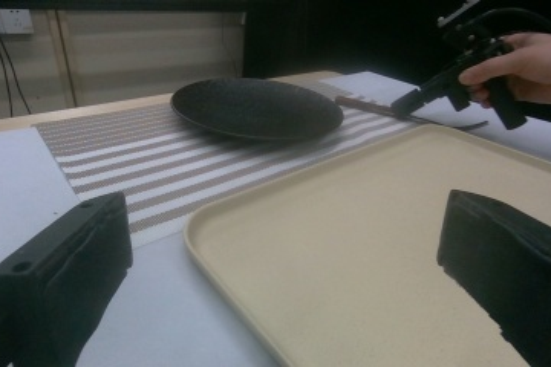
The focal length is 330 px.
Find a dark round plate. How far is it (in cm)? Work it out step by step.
Position in the image: (256, 109)
Edges: (173, 108), (339, 108)
Size in the image = 339 − 173 = 166 px
True size ≈ 20.1 cm
Distance = focal length × true size / size in the image = 330 × 20.1 / 166 = 40.0 cm
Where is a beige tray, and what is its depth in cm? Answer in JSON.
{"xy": [312, 248], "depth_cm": 22.4}
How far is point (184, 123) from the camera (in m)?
0.39
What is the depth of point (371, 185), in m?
0.30
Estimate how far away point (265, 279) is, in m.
0.20
